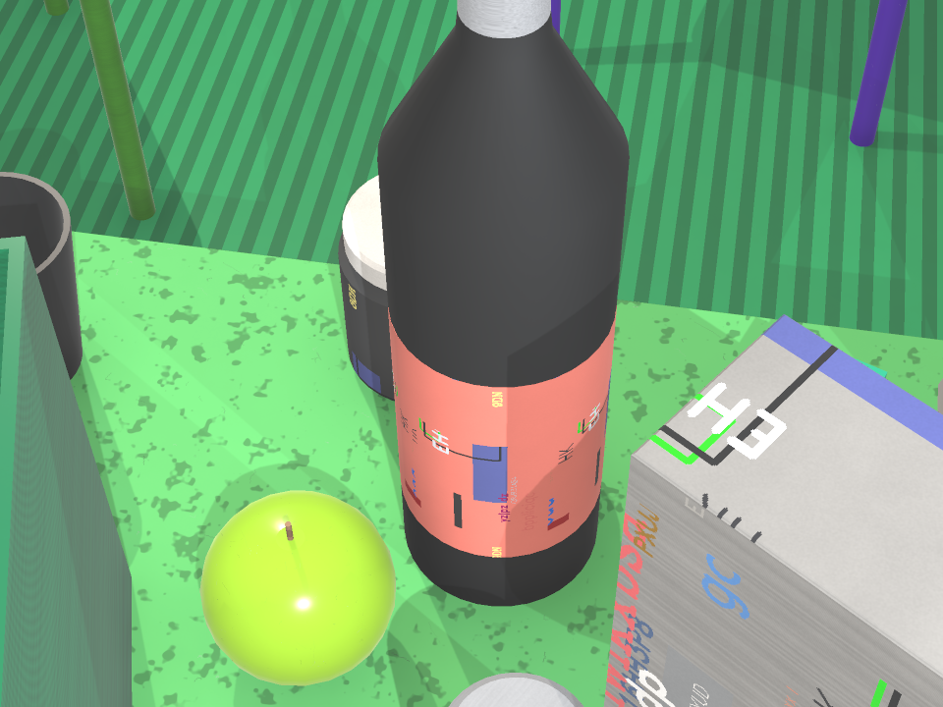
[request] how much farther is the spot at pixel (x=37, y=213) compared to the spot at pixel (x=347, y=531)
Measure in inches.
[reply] 4.4 inches
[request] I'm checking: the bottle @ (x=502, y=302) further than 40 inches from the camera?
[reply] no
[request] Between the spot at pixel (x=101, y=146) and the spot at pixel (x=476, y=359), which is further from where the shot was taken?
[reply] the spot at pixel (x=101, y=146)
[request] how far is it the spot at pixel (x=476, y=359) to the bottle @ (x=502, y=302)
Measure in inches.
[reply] 1.3 inches
